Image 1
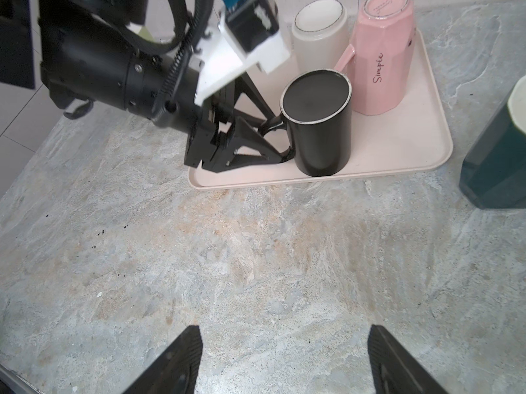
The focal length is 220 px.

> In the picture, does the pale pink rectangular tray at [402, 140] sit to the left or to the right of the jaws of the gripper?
right
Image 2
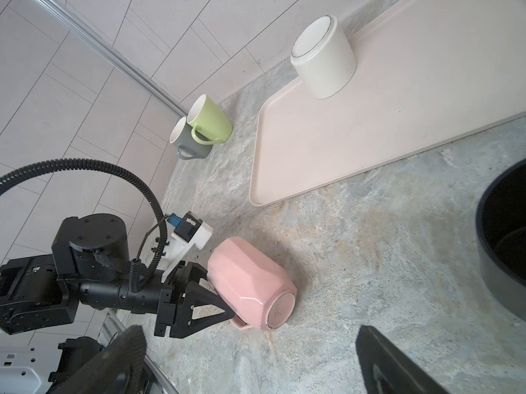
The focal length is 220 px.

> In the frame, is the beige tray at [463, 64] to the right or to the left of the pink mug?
right
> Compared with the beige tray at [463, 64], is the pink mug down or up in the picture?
down
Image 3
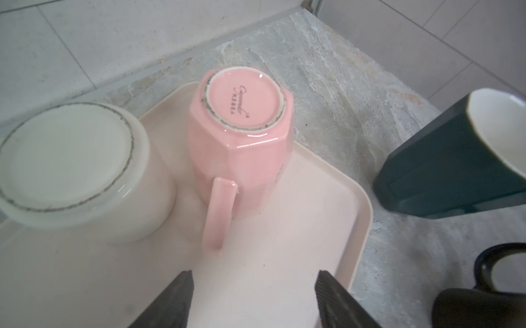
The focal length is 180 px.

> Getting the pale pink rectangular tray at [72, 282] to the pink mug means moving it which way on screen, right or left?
right
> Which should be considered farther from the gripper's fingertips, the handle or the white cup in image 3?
the white cup
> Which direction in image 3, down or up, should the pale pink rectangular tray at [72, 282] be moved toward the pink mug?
up
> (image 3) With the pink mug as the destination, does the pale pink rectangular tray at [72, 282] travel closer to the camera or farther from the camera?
closer
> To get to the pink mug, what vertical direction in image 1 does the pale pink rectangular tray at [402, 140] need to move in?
up
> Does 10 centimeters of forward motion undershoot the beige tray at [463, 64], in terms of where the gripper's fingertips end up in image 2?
yes
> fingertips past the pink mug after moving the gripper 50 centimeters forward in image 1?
yes
